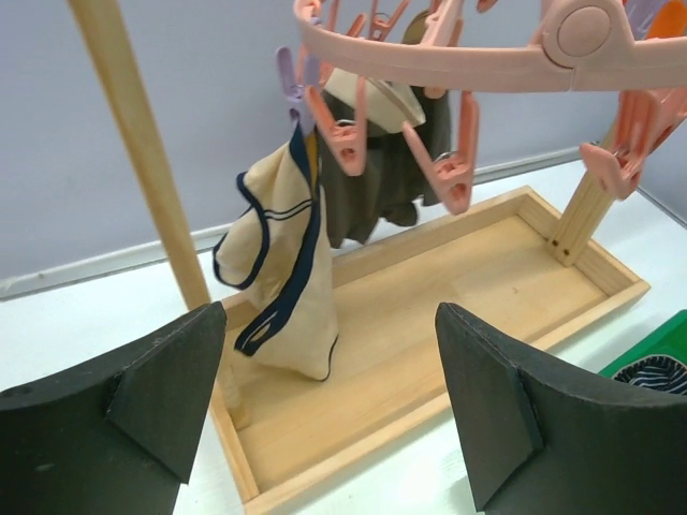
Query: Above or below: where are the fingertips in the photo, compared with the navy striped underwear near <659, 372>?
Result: Above.
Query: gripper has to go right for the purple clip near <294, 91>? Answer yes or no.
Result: No.
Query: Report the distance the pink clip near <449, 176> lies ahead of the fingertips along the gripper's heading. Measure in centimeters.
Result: 7.9 cm.
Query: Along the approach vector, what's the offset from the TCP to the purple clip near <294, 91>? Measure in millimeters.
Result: 185 mm.
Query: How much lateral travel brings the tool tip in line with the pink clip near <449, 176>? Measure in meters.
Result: Right by 0.056 m.
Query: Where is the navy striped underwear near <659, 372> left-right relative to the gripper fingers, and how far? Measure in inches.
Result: Right by 12.8 in.
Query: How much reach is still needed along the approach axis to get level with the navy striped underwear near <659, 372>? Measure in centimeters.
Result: 9.7 cm.
